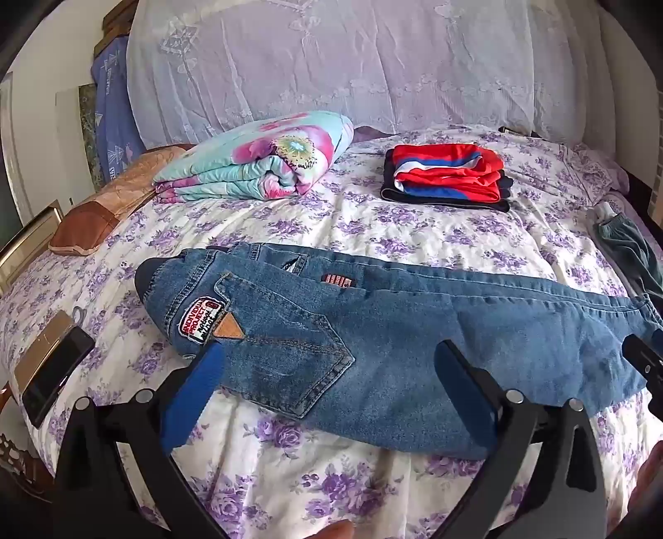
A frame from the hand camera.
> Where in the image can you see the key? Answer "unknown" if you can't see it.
unknown
> how far away is the spot at (248, 105) from the bed @ (331, 489)
[m]
Answer "unknown" if you can't see it.
0.969 metres.
> Estimate the camera's range to the floral quilt @ (257, 162). [m]
Answer "unknown" if you can't see it.
0.442 metres.
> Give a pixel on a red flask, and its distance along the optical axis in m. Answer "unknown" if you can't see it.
unknown
